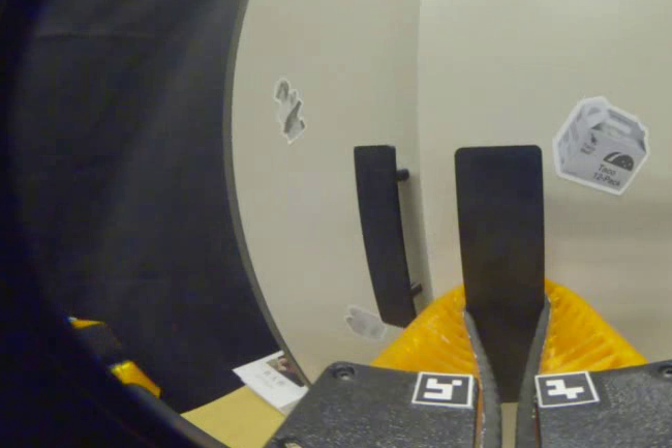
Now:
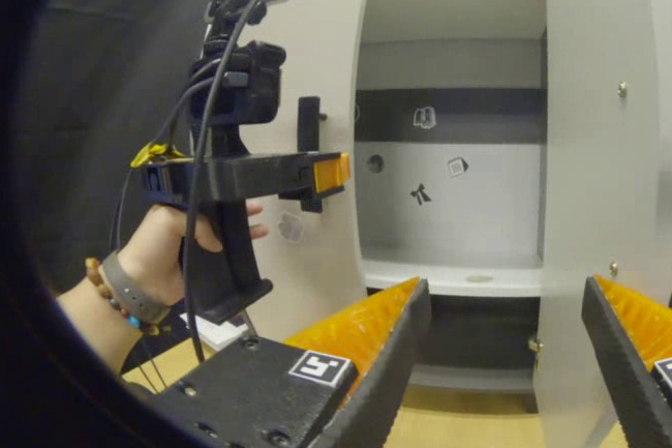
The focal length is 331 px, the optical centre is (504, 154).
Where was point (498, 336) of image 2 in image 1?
hidden
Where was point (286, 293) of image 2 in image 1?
hidden
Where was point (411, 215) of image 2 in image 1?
hidden
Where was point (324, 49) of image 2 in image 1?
[395, 54]
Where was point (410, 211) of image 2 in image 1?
hidden
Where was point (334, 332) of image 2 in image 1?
on the gripper
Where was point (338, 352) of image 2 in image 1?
on the gripper
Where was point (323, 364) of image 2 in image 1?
on the gripper
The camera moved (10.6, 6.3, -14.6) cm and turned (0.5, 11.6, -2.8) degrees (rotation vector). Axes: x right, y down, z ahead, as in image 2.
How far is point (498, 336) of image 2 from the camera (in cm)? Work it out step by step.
Match in image 1: hidden, so can't triangulate
Depth ~ 58.2 cm
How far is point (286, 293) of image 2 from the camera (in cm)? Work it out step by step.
Match in image 1: hidden, so can't triangulate
Depth ~ 37.3 cm
